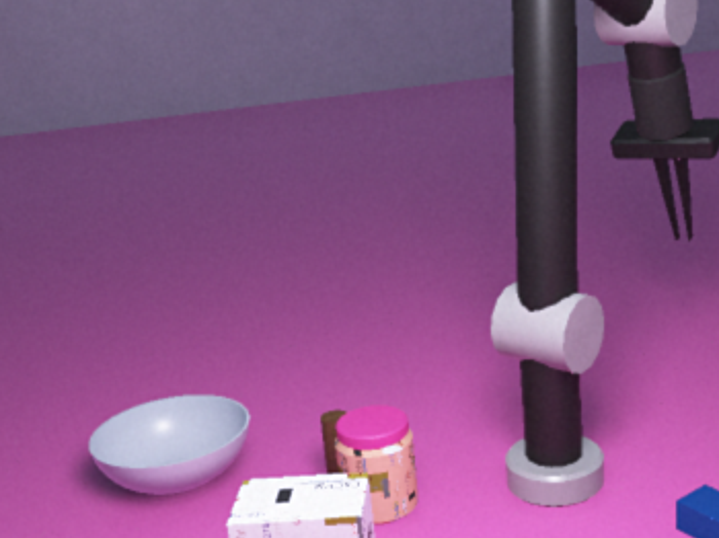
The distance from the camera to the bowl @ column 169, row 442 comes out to 1278 mm.
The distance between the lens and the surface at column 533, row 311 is 1034 mm.
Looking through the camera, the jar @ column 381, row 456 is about 1053 mm away.
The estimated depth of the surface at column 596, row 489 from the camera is 1080 mm.
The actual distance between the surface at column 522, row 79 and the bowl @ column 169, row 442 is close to 608 mm.
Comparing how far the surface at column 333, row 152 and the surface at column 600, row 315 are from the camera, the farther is the surface at column 333, row 152.
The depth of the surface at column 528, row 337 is 1034 mm.
